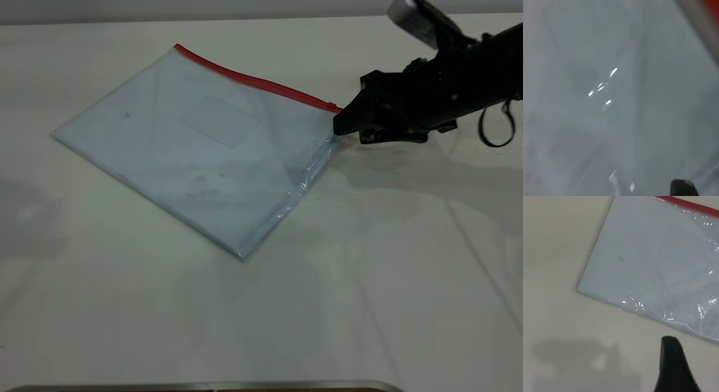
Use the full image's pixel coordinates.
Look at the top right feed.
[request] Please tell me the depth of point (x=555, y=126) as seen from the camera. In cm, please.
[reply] 24.7cm
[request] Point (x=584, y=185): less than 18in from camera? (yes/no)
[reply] yes
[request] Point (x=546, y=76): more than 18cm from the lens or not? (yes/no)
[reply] yes
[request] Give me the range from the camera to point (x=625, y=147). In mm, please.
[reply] 202mm
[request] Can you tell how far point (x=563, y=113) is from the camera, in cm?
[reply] 24.3cm
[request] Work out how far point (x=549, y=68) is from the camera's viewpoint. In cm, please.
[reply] 25.7cm
